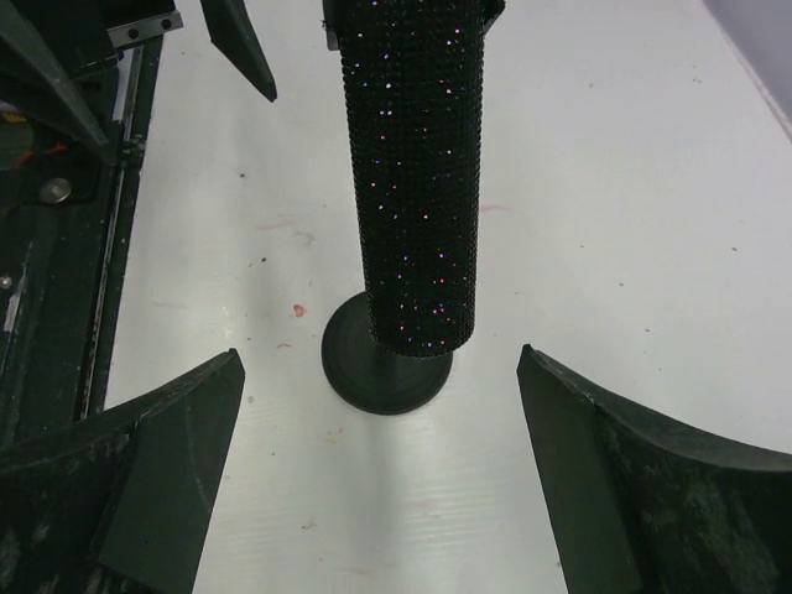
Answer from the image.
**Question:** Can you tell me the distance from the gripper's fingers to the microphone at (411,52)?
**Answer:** The fingertips are 8.6cm from the microphone at (411,52).

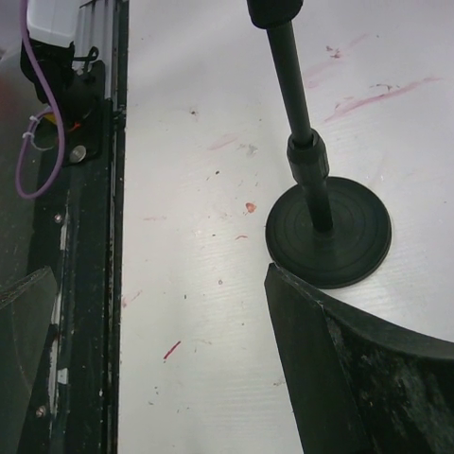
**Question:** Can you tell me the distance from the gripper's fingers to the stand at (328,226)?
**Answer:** The fingertips are 23.1cm from the stand at (328,226).

